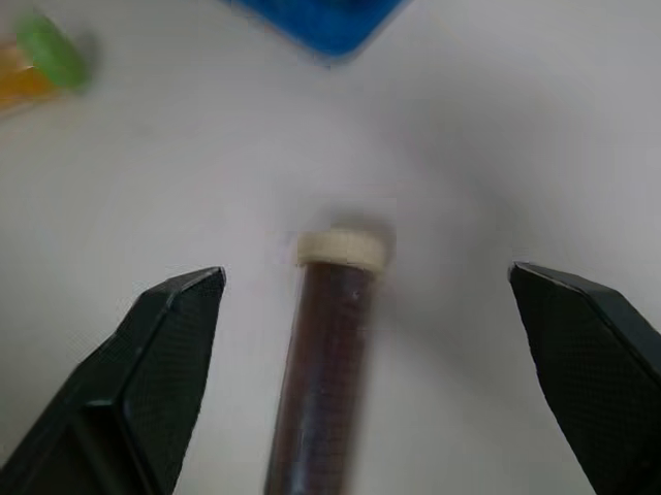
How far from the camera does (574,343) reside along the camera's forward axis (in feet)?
0.244

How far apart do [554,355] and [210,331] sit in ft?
0.241

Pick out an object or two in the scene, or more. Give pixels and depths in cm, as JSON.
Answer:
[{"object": "tube", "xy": [331, 350], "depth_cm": 15.2}]

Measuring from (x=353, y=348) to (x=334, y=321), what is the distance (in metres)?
0.013

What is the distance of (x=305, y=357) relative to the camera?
152mm

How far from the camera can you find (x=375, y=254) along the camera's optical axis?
16.1cm

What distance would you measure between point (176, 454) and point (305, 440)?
84 mm

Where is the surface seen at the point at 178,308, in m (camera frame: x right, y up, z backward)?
(-0.027, -0.011, -0.074)

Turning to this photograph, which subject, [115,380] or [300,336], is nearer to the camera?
[115,380]

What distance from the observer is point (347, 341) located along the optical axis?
15.4 centimetres

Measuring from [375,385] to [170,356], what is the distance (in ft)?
0.365

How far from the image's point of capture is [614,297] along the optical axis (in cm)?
7.1

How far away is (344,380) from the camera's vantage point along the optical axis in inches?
5.97

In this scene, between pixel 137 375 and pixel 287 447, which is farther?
pixel 287 447

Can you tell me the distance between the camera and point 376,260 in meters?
0.161

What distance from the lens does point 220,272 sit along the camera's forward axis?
0.101m

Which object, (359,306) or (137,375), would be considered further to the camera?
(359,306)

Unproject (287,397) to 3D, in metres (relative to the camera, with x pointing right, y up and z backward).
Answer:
(-0.014, -0.056, -0.152)
